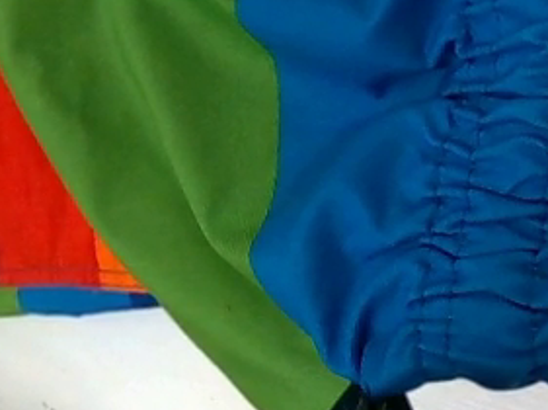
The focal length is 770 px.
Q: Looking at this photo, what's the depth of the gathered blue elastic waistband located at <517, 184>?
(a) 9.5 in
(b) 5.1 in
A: b
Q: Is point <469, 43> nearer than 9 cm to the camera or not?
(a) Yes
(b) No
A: b
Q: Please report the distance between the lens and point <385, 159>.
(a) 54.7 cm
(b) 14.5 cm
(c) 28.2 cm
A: b
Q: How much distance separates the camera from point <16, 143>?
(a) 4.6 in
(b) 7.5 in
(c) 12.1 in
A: c
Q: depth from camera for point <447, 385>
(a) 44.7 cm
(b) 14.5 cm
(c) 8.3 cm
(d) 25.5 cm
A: d
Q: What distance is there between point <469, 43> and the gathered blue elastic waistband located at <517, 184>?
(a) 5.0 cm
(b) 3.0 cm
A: b
